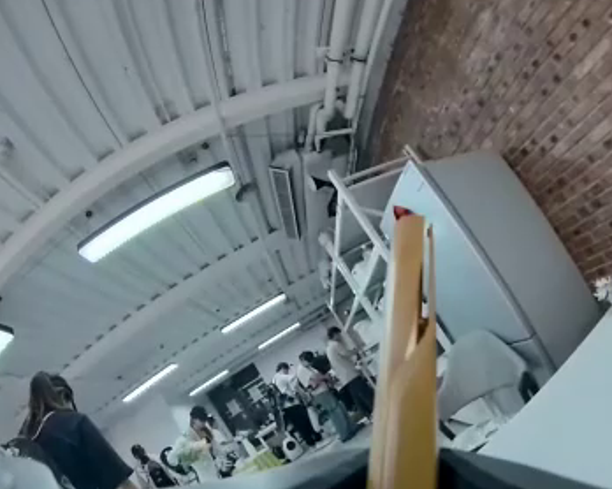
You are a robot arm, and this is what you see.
### So how far away from us is the surface at (502, 196) in this picture?
A) 43.8 centimetres
B) 99.7 centimetres
C) 29.0 centimetres
D) 66.1 centimetres
B)

### For the surface at (565, 254) and the surface at (250, 393), whose distance to the camera is larger?
A) the surface at (565, 254)
B) the surface at (250, 393)
B)

### Camera-to-surface at (322, 143) range?
A) 111.1 centimetres
B) 496.5 centimetres
C) 234.8 centimetres
D) 52.5 centimetres
C)

### how far is the surface at (507, 171) from the surface at (553, 254) in real life
A) 132.0 centimetres
B) 79.3 centimetres
C) 47.7 centimetres
D) 219.5 centimetres
C)

